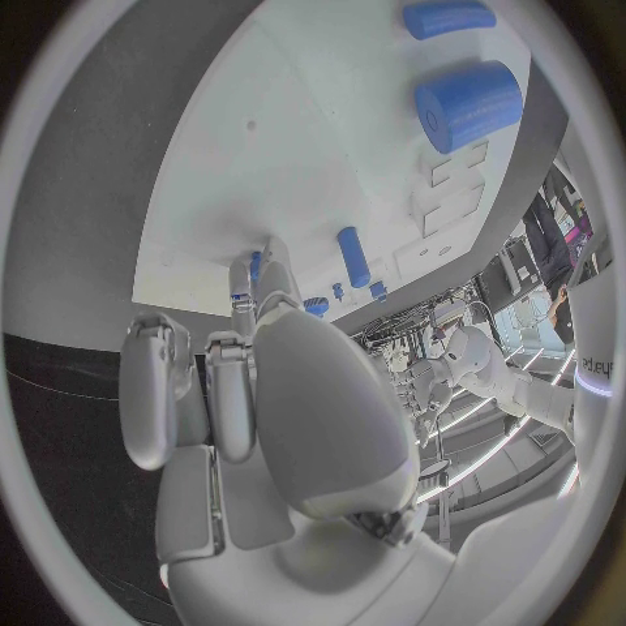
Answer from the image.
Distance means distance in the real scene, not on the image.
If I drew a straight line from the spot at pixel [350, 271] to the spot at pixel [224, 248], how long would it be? approximately 3.9 inches
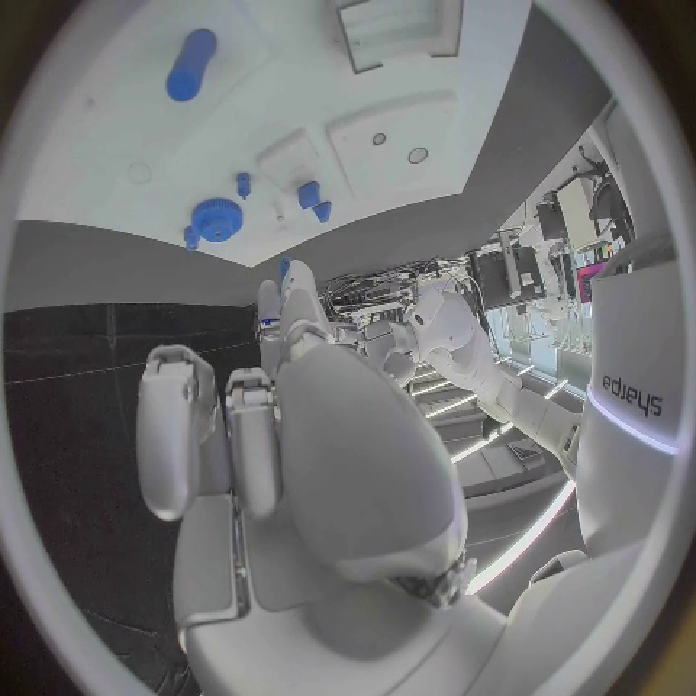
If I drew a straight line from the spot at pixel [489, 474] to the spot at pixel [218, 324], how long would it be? approximately 169.3 inches
